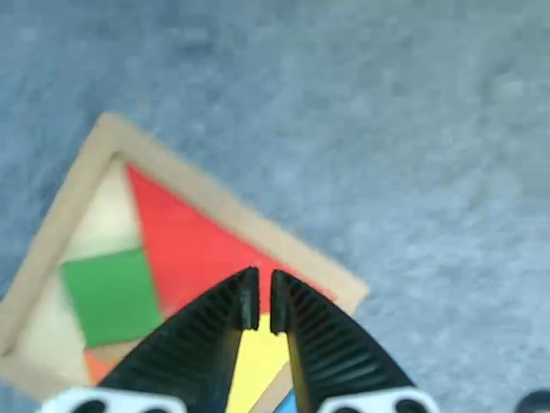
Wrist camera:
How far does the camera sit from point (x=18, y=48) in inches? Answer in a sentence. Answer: Its depth is about 5.5 inches.
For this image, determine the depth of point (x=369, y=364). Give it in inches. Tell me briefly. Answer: Maybe 3.4 inches.
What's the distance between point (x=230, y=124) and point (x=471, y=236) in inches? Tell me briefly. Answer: Around 4.2 inches, point to point.
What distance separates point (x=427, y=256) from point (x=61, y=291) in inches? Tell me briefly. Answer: About 6.0 inches, straight-line.
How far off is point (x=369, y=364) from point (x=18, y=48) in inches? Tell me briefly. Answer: Just about 6.2 inches.
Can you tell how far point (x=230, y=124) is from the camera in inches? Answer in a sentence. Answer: Point (x=230, y=124) sits about 5.8 inches away.
